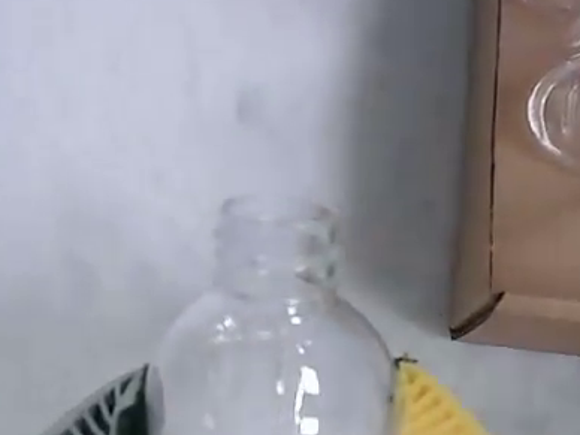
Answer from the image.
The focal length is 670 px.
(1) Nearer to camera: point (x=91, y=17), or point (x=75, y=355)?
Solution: point (x=75, y=355)
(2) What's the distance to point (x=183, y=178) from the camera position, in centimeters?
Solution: 21.5 cm
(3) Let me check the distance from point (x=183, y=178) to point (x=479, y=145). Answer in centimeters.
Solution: 8.9 cm
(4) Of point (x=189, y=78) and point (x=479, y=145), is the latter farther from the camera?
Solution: no
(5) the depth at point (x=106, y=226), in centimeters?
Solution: 21.2 cm
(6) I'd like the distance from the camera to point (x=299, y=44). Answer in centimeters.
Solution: 22.6 cm
